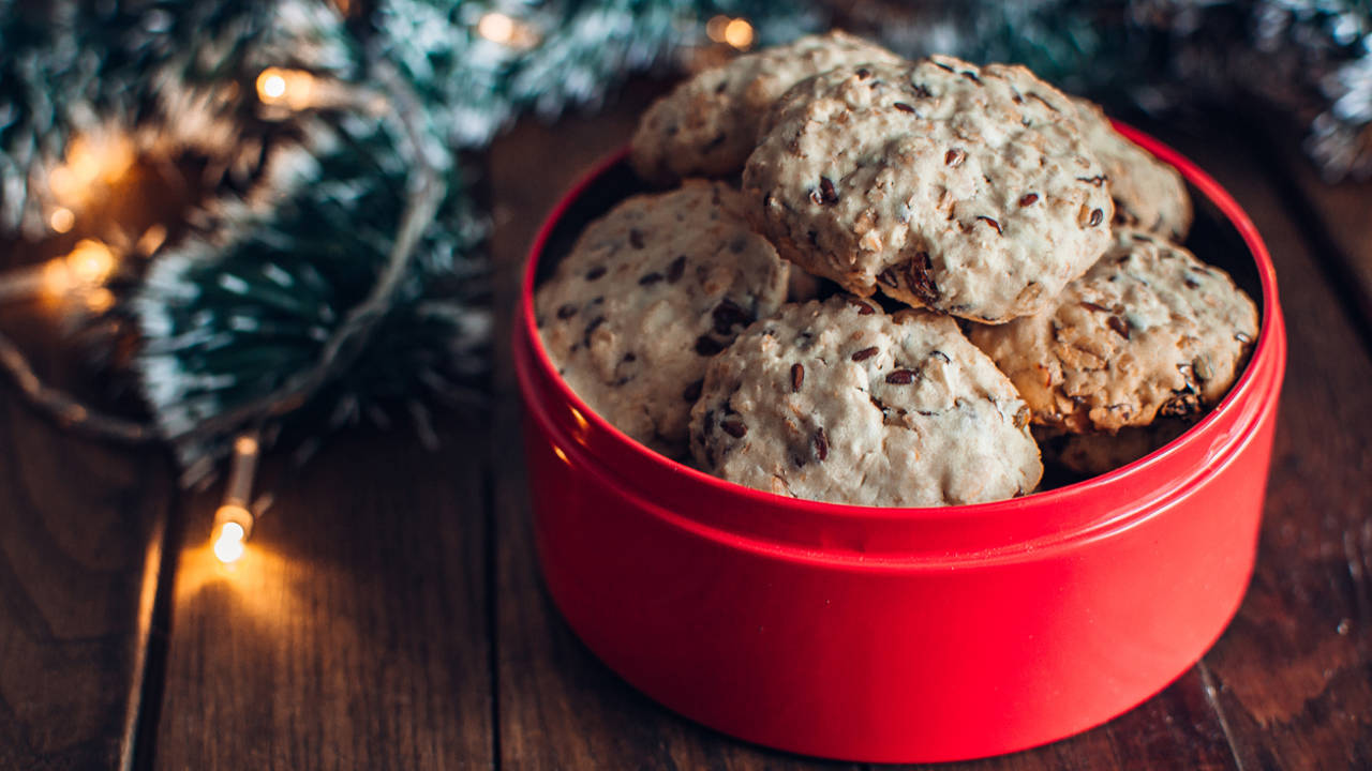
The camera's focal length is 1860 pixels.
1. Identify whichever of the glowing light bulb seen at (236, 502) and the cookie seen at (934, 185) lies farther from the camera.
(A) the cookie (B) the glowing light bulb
(B) the glowing light bulb
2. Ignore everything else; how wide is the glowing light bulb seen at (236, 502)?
0.3in.
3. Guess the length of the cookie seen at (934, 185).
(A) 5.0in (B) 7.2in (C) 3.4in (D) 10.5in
(C) 3.4in
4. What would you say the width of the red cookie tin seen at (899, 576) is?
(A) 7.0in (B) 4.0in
(A) 7.0in
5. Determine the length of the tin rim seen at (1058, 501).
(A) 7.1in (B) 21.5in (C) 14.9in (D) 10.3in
(A) 7.1in
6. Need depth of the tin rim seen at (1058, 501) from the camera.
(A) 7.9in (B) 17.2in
(B) 17.2in
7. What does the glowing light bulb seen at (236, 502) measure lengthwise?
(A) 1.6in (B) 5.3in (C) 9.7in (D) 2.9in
(A) 1.6in
